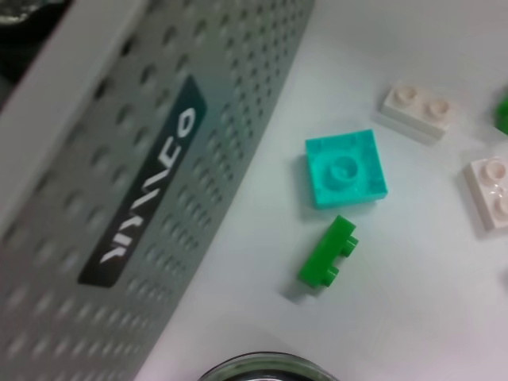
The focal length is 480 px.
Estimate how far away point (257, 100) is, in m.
0.20
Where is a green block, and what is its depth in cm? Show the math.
Location: (318, 271)
Endpoints: (310, 286), (351, 223)
Apparent size = √((351 − 310)² + (286 − 223)²) = 75 px
Actual size ≈ 3.2 cm
Distance = focal length × actual size ÷ apparent size = 480 × 3.2 ÷ 75 = 20.5 cm
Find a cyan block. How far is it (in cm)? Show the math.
Location: (344, 164)
Endpoints: (311, 175), (380, 163)
Apparent size = √((380 − 311)² + (175 − 163)²) = 70 px
Actual size ≈ 3.1 cm
Distance = focal length × actual size ÷ apparent size = 480 × 3.1 ÷ 70 = 21.3 cm
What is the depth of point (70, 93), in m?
0.08
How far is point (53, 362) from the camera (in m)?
0.12
